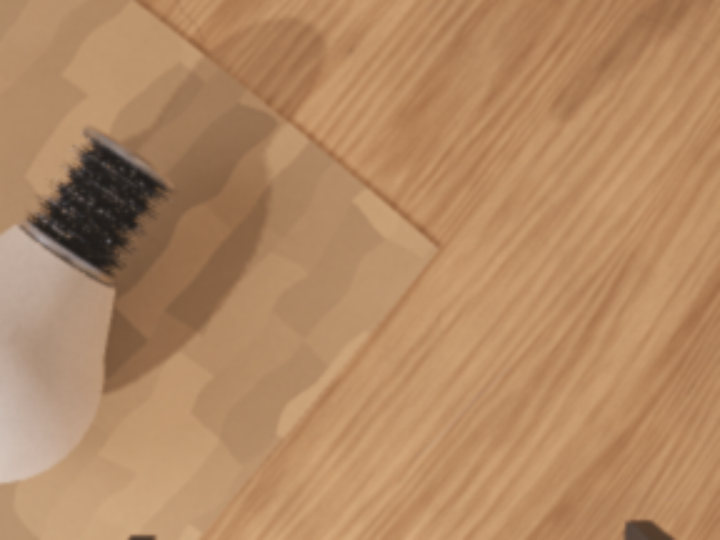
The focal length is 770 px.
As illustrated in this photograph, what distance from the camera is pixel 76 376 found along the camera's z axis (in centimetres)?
14.5

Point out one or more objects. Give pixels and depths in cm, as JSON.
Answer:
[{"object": "bulb", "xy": [23, 326], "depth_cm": 13.8}]

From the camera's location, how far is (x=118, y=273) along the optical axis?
0.182m

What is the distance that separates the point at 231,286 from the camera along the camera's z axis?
0.186 meters

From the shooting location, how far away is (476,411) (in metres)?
0.195

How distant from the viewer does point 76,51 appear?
183 millimetres
